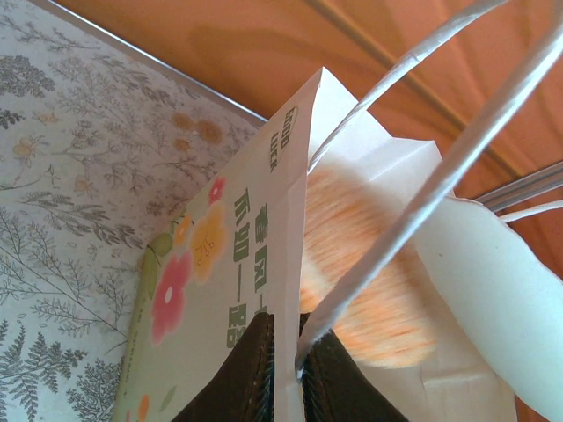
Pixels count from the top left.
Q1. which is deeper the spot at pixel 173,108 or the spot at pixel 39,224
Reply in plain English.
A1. When the spot at pixel 173,108 and the spot at pixel 39,224 are compared by camera distance, the farther is the spot at pixel 173,108.

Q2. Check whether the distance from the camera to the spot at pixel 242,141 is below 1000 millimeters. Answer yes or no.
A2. Yes.

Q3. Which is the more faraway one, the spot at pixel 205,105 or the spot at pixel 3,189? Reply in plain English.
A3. Of the spot at pixel 205,105 and the spot at pixel 3,189, the more distant from the viewpoint is the spot at pixel 205,105.

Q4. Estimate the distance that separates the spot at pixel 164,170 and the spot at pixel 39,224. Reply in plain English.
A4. The segment joining the spot at pixel 164,170 and the spot at pixel 39,224 has a length of 141 millimeters.

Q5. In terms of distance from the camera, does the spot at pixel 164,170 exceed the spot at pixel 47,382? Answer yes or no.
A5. Yes.

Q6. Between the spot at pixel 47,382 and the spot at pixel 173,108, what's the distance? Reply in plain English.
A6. The straight-line distance between the spot at pixel 47,382 and the spot at pixel 173,108 is 332 millimeters.

